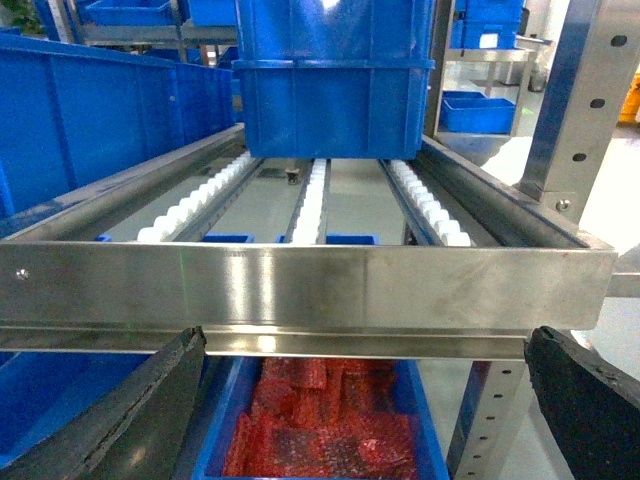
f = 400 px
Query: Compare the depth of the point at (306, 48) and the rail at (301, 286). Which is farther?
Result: point at (306, 48)
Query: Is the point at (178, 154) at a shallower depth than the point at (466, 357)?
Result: nope
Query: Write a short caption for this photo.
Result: Metal roller rack with blue plastic bins
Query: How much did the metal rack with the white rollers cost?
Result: Can't tell from the photo.
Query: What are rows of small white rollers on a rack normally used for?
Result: Letting boxes or bins slide along easily.
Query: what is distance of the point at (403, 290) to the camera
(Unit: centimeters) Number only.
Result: 29.8
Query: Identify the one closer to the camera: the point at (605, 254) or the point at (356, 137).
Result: point at (605, 254)
